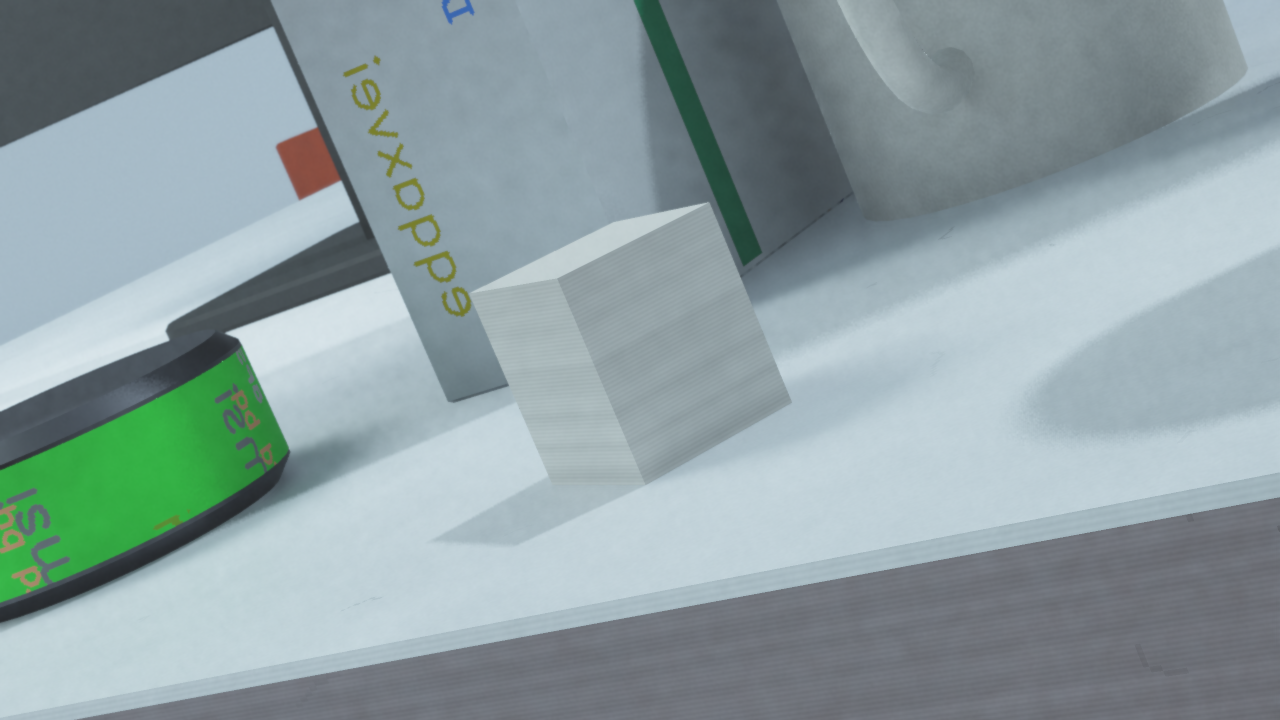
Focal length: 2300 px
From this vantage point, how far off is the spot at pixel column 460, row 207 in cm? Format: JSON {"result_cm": 48.6}
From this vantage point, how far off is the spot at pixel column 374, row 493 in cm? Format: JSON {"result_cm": 44.1}
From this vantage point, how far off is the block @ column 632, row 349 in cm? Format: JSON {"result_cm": 35.5}
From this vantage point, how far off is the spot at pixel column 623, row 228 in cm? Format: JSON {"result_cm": 37.6}
